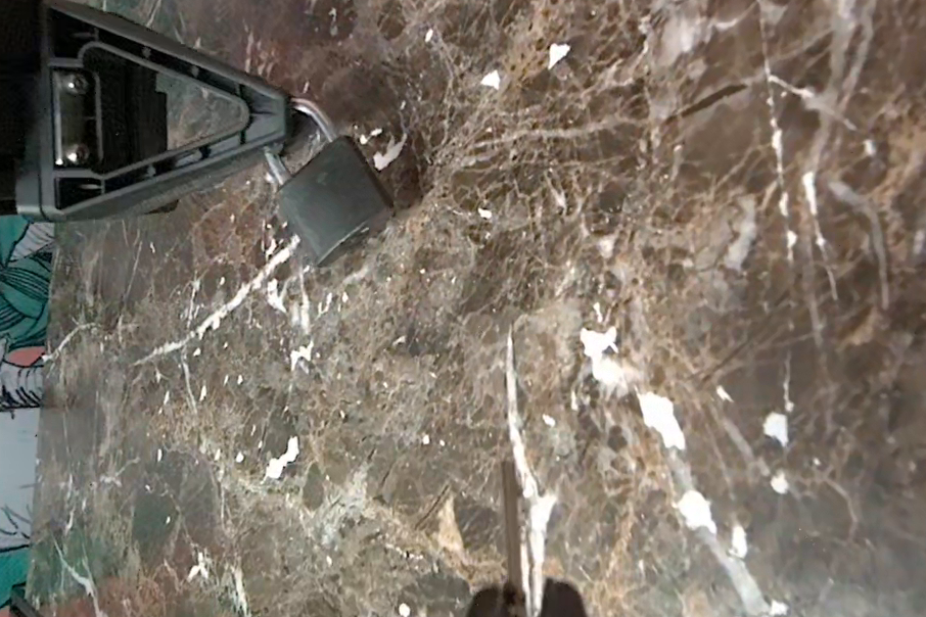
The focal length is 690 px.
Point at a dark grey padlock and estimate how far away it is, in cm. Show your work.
Position in the image: (336, 209)
Edge pixels: (278, 201), (360, 151)
Apparent span = √((360 - 278)² + (201 - 151)²) = 96 px
Real span ≈ 3.5 cm
Distance = focal length · real span / apparent span = 690 · 3.5 / 96 = 25.2 cm
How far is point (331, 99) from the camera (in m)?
0.294
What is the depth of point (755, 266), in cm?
15.1
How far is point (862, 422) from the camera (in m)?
0.133
